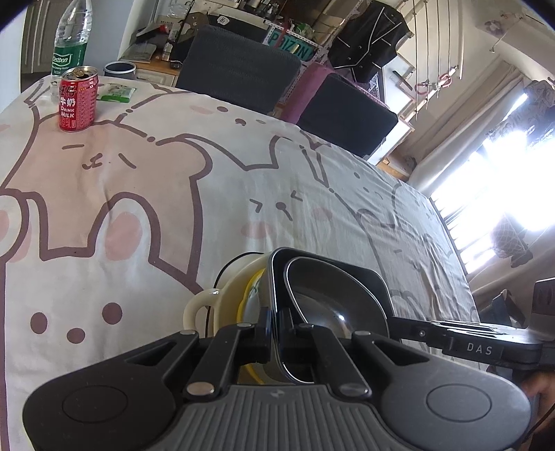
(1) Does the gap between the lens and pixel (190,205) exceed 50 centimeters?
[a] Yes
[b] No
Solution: b
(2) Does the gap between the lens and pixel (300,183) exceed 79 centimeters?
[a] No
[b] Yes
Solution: a
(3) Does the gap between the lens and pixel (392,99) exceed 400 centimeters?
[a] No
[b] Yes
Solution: a
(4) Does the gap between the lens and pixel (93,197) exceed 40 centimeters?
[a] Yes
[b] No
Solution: b
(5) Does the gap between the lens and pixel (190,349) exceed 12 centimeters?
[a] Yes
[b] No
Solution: b
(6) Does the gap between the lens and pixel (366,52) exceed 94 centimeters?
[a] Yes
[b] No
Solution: a
